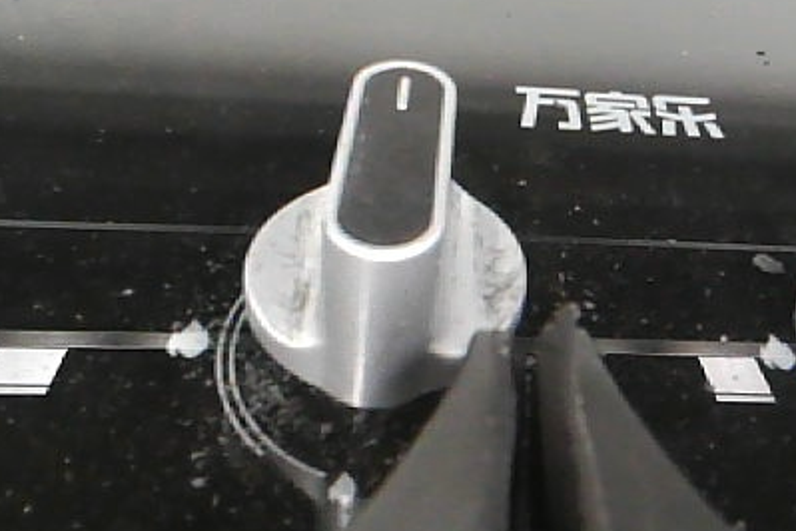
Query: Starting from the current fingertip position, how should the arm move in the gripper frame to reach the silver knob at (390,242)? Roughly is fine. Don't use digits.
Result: Left by seventeen millimetres, up by fourteen millimetres and forward by thirteen millimetres.
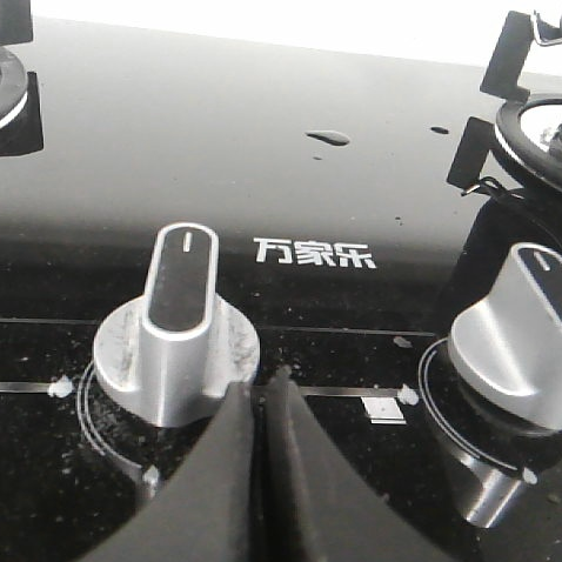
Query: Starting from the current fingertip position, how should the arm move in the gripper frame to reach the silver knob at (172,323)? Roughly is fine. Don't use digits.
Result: Left by nineteen millimetres, up by fifteen millimetres and forward by fifteen millimetres.
